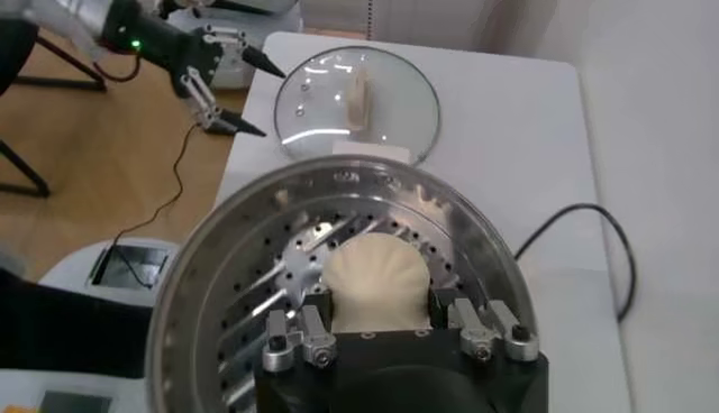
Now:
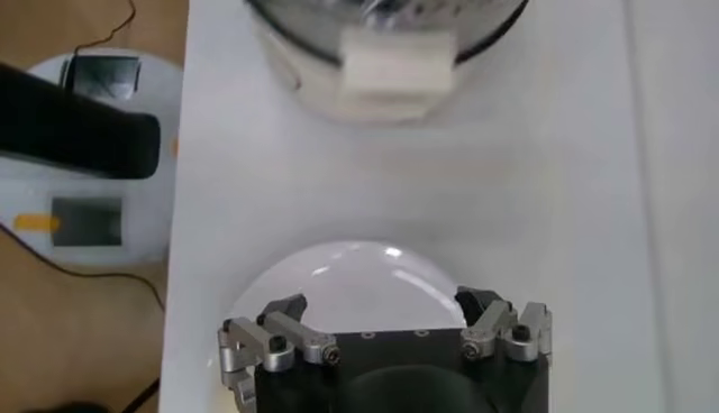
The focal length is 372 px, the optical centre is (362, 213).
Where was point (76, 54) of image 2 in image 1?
[116, 243]
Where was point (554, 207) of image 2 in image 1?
out of view
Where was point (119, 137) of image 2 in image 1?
[126, 336]
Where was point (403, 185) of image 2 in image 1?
out of view
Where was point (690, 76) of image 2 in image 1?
out of view
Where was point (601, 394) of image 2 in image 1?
out of view
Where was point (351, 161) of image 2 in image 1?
out of view
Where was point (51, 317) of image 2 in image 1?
out of view
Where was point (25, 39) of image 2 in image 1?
[87, 210]
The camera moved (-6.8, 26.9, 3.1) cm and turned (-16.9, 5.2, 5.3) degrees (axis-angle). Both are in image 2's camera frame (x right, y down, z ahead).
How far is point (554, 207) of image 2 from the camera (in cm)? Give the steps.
In image 1: out of view, so can't triangulate
Depth: about 47.8 cm
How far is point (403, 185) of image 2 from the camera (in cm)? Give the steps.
In image 1: out of view, so can't triangulate
Depth: about 46.3 cm
